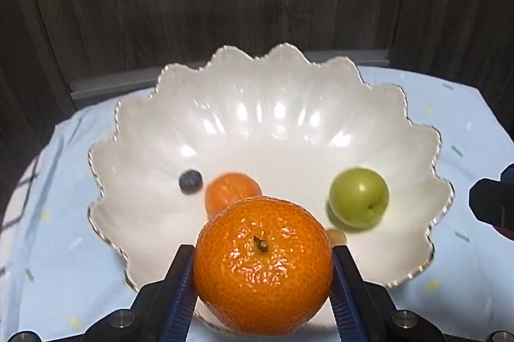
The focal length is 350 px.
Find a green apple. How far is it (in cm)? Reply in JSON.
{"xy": [358, 193], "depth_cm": 25.4}
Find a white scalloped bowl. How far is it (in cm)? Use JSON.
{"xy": [283, 119], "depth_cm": 35.6}
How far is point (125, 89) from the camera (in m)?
0.550
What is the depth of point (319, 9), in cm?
50.8
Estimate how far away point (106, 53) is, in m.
0.504
